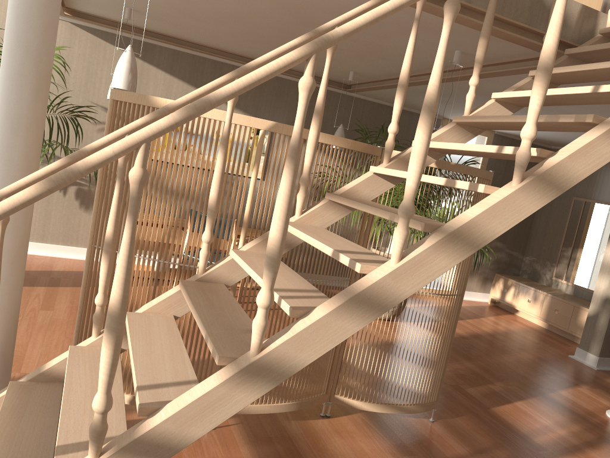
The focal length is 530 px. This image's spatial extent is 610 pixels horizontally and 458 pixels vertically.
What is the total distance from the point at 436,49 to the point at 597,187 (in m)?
4.23

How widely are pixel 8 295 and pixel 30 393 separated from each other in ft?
1.66

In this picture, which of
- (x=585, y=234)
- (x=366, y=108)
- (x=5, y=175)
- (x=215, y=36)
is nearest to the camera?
(x=5, y=175)

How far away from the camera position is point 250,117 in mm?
2561

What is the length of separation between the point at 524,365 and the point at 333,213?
11.2 ft

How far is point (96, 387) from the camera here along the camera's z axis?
6.48 feet

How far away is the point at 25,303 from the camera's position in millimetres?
4070

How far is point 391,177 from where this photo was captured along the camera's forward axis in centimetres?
271

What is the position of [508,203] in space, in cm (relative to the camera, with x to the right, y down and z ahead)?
(70, -9, 183)

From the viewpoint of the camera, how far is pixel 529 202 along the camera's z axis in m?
1.86

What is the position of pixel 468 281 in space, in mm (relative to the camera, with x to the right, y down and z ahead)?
(2355, 751, 7609)

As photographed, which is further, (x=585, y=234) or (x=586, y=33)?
(x=585, y=234)

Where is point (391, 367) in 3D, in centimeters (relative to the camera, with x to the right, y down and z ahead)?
(70, 112, 428)

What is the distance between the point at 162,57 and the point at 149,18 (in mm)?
750

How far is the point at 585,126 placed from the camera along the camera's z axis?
2.10 metres

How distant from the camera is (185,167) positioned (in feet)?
8.40

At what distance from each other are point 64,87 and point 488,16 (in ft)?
13.9

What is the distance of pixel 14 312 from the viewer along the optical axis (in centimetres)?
248

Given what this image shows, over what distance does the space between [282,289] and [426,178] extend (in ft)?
2.55

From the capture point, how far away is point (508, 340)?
585 centimetres

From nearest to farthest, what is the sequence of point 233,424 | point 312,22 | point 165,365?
point 165,365, point 233,424, point 312,22

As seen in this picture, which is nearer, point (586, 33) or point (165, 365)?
point (165, 365)

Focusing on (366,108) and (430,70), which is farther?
(366,108)
